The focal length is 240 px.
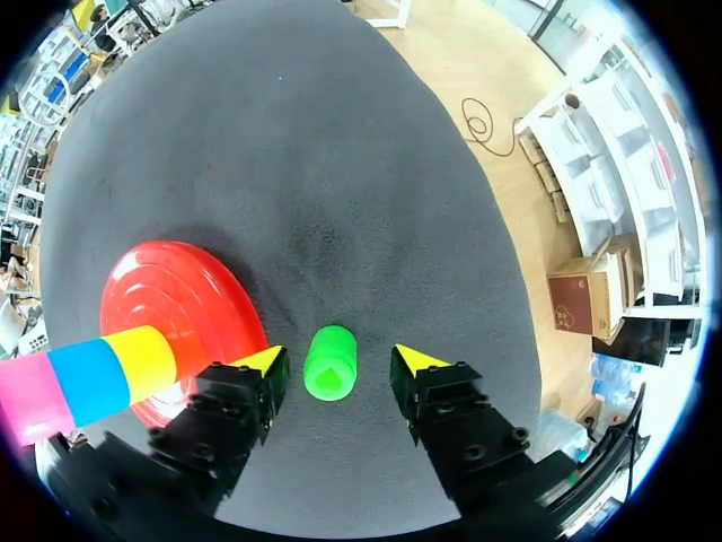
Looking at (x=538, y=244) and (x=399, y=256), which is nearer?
(x=399, y=256)

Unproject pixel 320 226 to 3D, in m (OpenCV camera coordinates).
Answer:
(-0.017, -0.024, 0.149)

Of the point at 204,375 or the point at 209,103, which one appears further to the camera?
the point at 209,103

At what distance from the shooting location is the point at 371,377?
142 millimetres

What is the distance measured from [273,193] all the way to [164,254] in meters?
0.088

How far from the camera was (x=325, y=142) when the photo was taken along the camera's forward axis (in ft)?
0.502

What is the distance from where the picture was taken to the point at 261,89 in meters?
0.158

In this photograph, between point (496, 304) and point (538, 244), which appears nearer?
point (496, 304)

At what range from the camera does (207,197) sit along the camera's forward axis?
152 mm

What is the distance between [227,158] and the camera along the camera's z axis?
0.154 metres

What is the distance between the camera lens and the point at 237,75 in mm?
160

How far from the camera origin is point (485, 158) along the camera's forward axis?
0.956 metres

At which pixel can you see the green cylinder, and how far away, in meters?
(329,364), 0.097 meters

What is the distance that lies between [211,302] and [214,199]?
7.6 cm

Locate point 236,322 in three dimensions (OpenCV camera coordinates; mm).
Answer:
(-67, 35, 130)

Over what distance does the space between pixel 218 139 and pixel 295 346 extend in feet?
0.560

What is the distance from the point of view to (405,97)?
0.509ft

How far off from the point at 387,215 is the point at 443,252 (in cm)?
4.4
